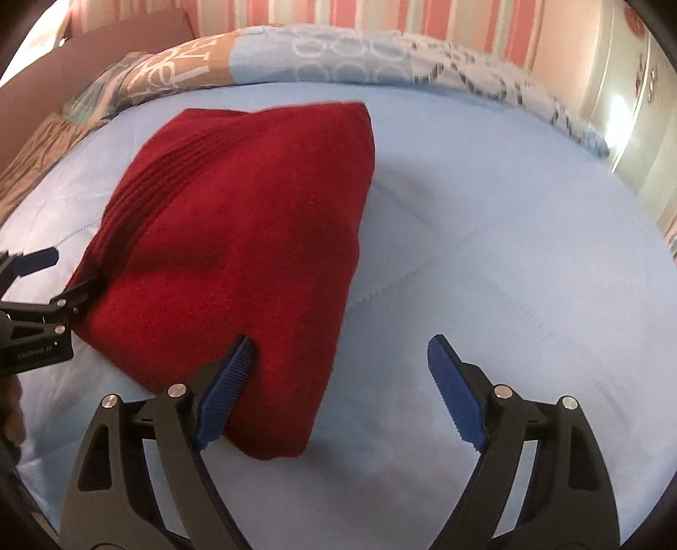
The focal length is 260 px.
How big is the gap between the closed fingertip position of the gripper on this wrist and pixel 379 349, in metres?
0.028

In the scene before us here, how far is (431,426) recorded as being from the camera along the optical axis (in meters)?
0.115

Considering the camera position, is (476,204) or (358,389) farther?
(476,204)

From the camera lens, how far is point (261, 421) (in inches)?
3.25

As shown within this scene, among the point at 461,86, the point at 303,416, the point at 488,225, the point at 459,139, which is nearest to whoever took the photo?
the point at 303,416

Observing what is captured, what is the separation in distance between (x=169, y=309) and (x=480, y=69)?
2.729ft

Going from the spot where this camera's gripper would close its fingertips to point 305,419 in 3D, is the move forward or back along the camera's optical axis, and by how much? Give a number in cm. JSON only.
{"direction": "back", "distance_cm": 4.1}

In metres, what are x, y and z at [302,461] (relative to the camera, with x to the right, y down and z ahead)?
(-0.018, 0.096, 0.105)

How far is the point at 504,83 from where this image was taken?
46.2cm

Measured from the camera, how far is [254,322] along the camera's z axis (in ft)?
0.330

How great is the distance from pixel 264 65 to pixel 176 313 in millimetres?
703

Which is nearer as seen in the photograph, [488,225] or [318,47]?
[488,225]

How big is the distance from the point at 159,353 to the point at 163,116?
0.632 m

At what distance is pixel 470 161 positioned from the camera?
295 millimetres

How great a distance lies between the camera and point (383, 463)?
0.339 ft

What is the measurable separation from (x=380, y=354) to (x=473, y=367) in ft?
0.217

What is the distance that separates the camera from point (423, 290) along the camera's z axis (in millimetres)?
171

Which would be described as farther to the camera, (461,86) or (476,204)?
(461,86)

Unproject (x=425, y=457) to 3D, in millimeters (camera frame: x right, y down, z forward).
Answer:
(45, 96, 104)

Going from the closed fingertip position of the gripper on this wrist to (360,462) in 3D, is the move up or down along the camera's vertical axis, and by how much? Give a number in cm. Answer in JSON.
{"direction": "down", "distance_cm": 5.8}

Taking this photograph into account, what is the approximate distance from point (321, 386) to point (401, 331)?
0.071 metres

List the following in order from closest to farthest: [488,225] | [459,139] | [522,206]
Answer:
1. [488,225]
2. [522,206]
3. [459,139]

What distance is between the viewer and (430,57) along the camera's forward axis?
0.471 m

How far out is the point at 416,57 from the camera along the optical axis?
466 millimetres

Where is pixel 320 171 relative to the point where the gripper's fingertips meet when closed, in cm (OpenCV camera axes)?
(-1.1, -9.0, 0.6)

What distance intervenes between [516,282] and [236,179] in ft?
0.706

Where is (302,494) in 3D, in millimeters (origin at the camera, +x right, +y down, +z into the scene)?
(-18, 111, 93)
